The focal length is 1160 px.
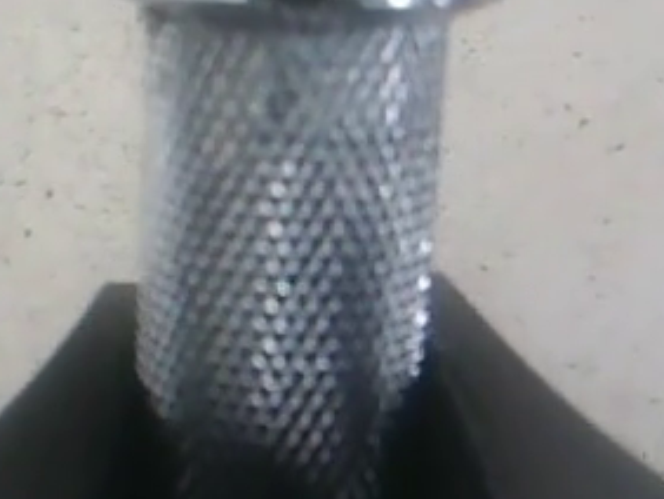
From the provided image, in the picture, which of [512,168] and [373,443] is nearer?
[373,443]

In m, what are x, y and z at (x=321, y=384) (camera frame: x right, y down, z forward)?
(-0.001, 0.011, 0.095)

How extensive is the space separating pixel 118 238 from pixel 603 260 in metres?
0.08

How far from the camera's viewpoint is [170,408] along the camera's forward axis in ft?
0.32

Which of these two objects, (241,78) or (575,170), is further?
(575,170)

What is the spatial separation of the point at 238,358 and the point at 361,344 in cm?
1.0

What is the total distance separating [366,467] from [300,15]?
0.04 metres

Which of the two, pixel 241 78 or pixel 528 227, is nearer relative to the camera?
pixel 241 78

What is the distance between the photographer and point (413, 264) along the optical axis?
3.86 inches

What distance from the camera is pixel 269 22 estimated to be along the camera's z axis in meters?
0.09

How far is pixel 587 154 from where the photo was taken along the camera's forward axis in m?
0.19

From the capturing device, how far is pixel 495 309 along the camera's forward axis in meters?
0.19

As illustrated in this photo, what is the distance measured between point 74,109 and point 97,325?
7.9 cm

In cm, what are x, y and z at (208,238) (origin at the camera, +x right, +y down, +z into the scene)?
(-1.0, -0.1, 9.3)

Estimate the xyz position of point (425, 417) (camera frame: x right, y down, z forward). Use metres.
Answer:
(0.008, 0.014, 0.102)

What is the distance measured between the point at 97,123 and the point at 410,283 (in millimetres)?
97

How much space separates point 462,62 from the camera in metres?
0.19

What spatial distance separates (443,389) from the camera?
0.327ft

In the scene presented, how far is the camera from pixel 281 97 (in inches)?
3.45

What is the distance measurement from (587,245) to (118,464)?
4.42 inches

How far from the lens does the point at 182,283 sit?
9.5 cm
